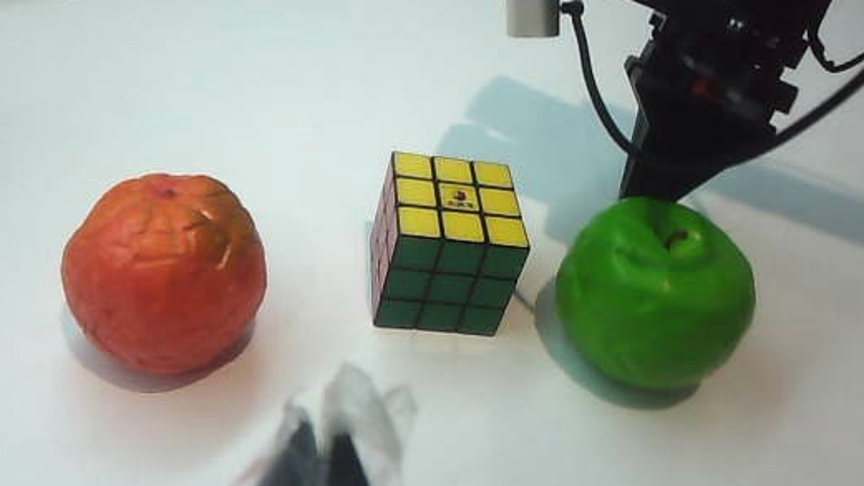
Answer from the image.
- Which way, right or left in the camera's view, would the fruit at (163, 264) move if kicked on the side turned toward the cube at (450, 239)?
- Left
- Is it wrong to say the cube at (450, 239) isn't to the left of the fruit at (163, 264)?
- No
